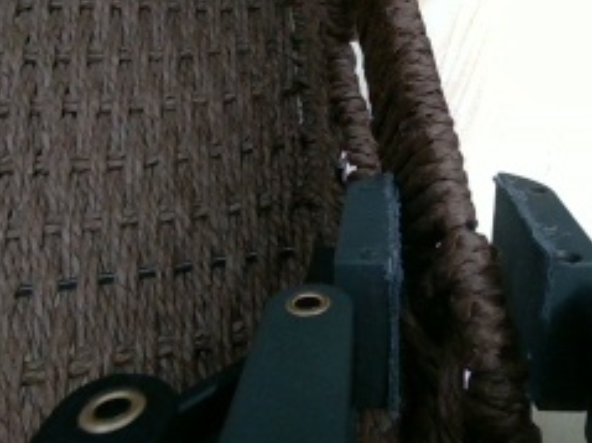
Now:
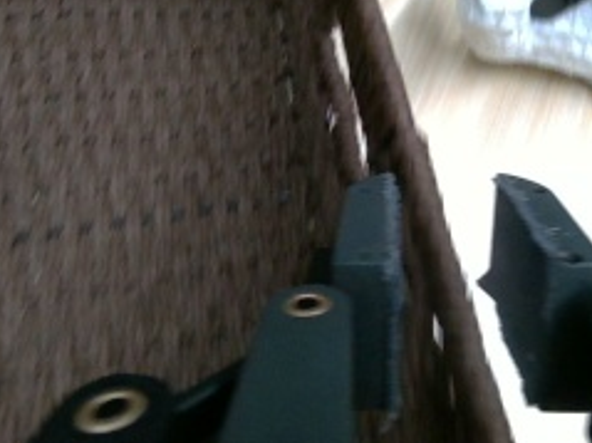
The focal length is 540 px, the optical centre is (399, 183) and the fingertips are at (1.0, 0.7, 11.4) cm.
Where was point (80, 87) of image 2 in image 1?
[35, 103]
